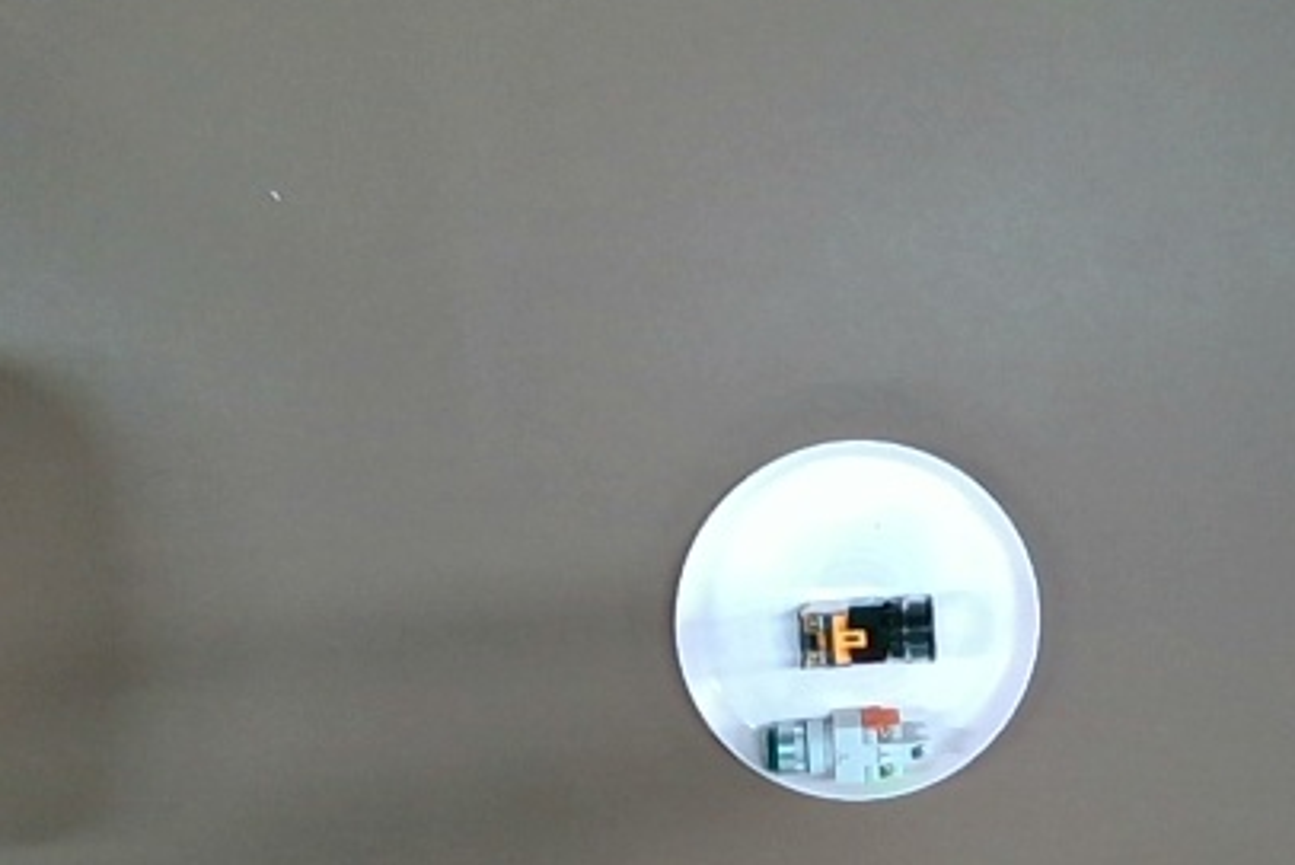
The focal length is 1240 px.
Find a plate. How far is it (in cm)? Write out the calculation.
Pixel: (850, 518)
Opposite edges: (674, 620), (1038, 620)
Span in the image = 1038 - 674 = 364 px
Physical span ≈ 18.6 cm
Distance = focal length · physical span / span in the image = 1240 · 18.6 / 364 = 63.4 cm
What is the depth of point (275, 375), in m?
0.620
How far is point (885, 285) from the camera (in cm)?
61.6
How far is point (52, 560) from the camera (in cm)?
63.5
